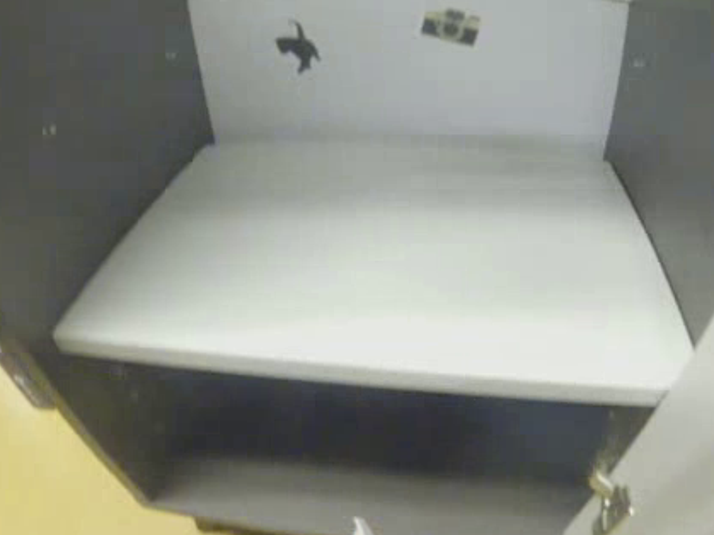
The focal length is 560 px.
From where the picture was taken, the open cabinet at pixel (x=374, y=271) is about 12.4 inches away.
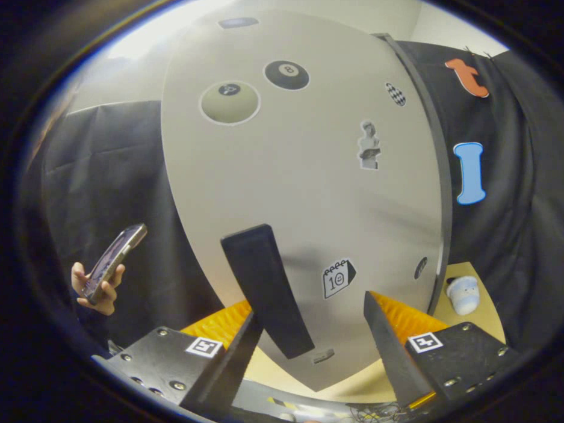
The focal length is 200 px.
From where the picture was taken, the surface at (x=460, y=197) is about 23.2 inches away.
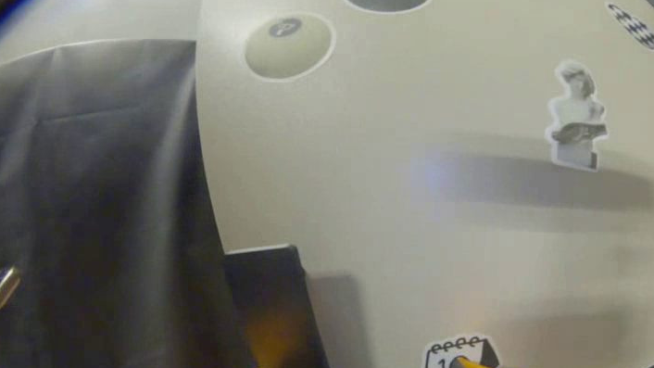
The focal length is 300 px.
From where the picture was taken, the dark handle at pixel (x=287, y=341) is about 3.9 inches away.
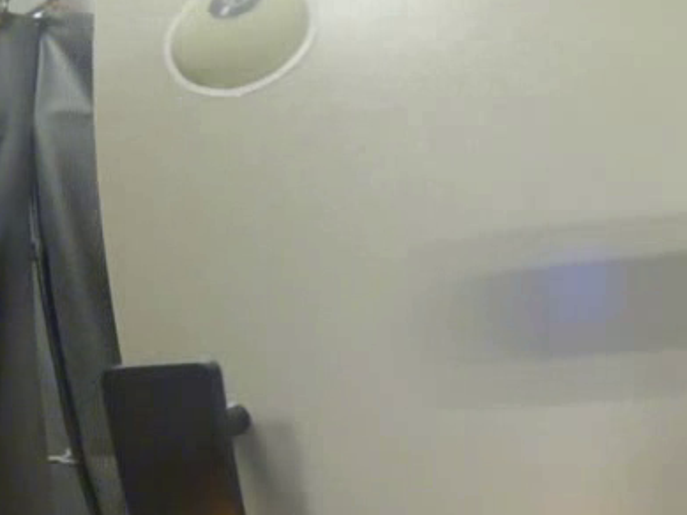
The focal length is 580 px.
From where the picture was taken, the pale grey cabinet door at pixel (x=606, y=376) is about 4.4 inches away.
